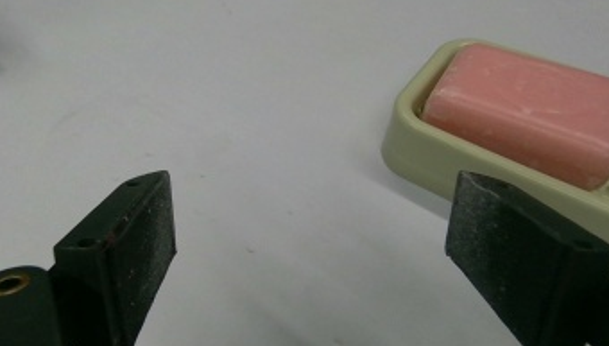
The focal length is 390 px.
(1) For the surface at (58, 280) and the surface at (325, 43), whose distance to the camera is larger?
Solution: The surface at (325, 43)
(2) From where this photo was taken, how far away is the surface at (51, 74)? No need to be exact. Say it as you would aloud.
Solution: Twenty-seven centimetres
(3) What margin of depth does the surface at (285, 51) have over the surface at (24, 226)? No need to be exact. Say it as you would aloud.
Solution: Nine centimetres
(4) Guess how far the surface at (454, 103) is from the lens. No need to be exact. Say it as you would aloud.
Solution: Eighteen centimetres
(5) does the surface at (296, 328) sit further than 7 centimetres away from the lens
Solution: Yes
